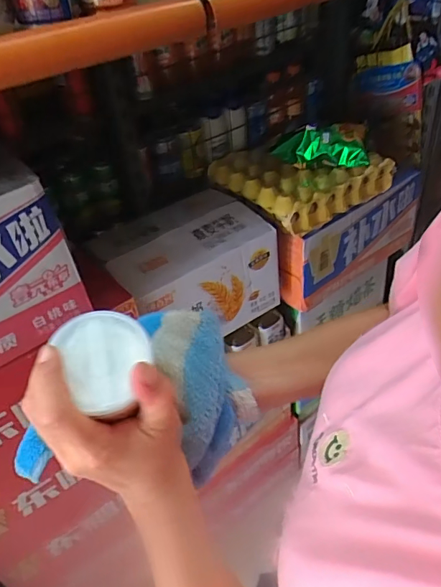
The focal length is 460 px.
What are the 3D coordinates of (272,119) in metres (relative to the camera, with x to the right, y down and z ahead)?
(0.127, -0.426, 1.124)

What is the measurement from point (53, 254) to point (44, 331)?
121mm

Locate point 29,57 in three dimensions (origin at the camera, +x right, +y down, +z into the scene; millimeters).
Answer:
(-182, -224, 436)

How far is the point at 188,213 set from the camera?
3.026 feet

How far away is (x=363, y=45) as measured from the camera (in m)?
1.130

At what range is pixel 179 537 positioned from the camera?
0.305 metres

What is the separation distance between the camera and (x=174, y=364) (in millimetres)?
351

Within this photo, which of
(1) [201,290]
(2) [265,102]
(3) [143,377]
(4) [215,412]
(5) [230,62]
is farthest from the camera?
(2) [265,102]

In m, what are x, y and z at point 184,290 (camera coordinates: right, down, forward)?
(-0.064, -0.006, 0.822)

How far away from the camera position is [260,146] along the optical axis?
1.104 metres

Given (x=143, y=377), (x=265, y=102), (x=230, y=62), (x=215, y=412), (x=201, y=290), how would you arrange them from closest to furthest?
(x=143, y=377), (x=215, y=412), (x=201, y=290), (x=230, y=62), (x=265, y=102)

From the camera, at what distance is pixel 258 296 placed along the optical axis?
95.9 centimetres

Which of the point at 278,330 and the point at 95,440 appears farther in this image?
the point at 278,330

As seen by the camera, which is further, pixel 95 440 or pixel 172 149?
pixel 172 149

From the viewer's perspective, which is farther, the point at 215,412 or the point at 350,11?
the point at 350,11

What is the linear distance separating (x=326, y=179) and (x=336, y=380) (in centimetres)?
66.6

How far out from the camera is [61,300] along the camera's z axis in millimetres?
651

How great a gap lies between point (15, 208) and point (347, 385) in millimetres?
433

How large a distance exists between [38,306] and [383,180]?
2.520 feet

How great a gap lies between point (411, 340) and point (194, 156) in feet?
2.684

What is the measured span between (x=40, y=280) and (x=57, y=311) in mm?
62

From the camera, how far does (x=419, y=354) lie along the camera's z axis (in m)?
0.285

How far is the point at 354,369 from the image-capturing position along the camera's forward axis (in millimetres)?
342
